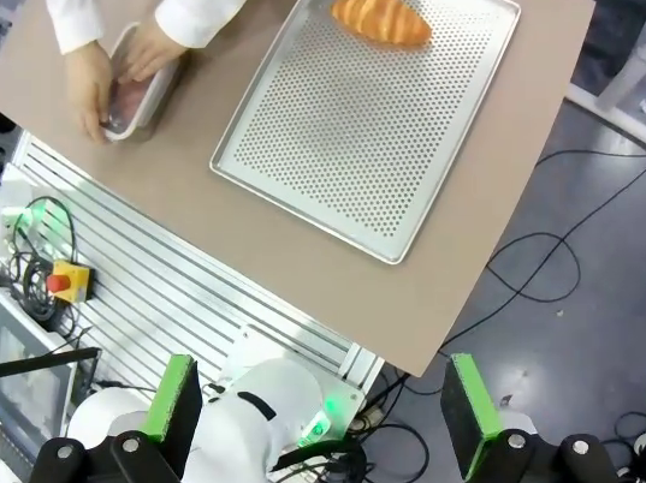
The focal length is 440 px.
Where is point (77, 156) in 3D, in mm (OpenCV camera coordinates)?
(-449, -156, 707)

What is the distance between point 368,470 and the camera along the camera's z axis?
1423 mm

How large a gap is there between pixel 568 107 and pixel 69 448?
1590mm

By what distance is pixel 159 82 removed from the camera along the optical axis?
59.9 centimetres

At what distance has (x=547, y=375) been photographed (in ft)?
4.214

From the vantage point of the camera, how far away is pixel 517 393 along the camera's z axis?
130.9 centimetres

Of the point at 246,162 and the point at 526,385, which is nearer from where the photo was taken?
the point at 246,162

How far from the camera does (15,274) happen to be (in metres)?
0.896

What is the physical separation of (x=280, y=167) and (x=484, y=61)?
1.034 ft

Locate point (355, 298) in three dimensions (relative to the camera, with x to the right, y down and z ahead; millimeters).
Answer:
(42, 74, 565)

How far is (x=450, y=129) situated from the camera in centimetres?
53.6

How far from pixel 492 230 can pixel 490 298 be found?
36.10 inches

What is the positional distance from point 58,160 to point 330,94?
2.359 ft

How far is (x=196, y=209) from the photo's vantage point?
2.071 ft

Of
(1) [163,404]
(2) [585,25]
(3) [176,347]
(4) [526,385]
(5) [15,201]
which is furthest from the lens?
(4) [526,385]

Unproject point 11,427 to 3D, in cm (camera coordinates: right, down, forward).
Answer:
(-80.8, 48.2, 85.7)

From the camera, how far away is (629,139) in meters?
1.225

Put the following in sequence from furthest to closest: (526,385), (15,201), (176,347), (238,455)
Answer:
(526,385) → (15,201) → (176,347) → (238,455)

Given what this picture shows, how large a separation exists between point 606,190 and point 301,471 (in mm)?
1273

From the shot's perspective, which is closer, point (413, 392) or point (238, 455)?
point (238, 455)

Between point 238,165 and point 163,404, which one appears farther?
point 238,165

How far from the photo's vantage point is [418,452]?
1.386 meters

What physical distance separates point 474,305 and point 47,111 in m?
1.315
